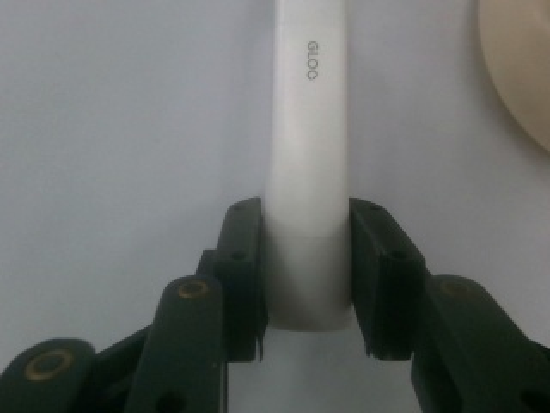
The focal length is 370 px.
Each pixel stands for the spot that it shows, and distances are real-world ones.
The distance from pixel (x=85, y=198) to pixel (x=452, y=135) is 0.11 m.
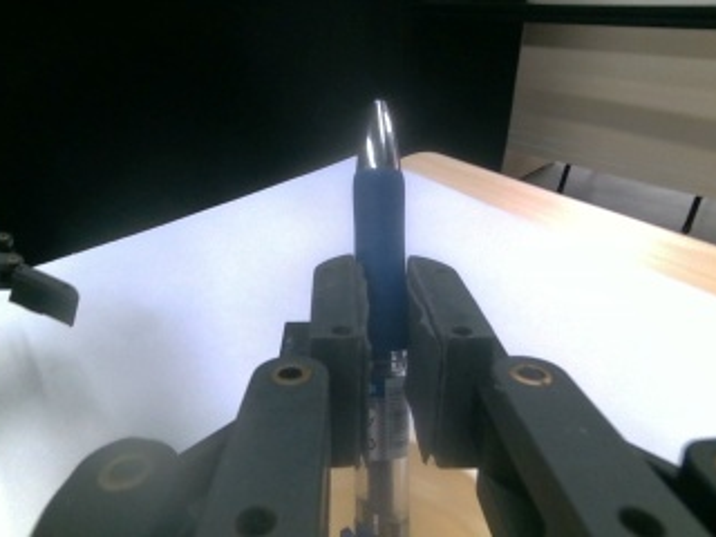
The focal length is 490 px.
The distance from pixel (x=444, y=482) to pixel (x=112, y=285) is 0.31 m.
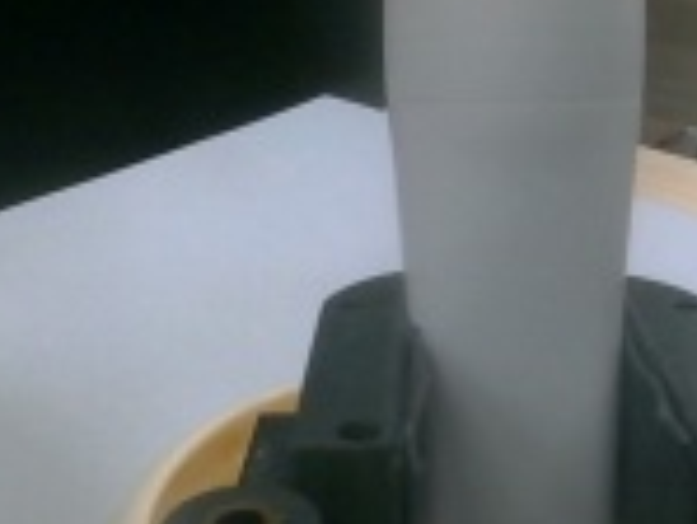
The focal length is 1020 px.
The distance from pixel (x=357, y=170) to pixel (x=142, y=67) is 0.42 m.
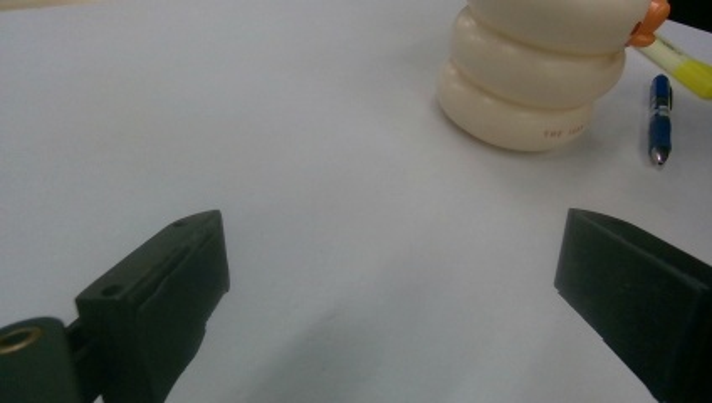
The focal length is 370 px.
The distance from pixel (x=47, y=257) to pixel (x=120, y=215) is 0.03 m.
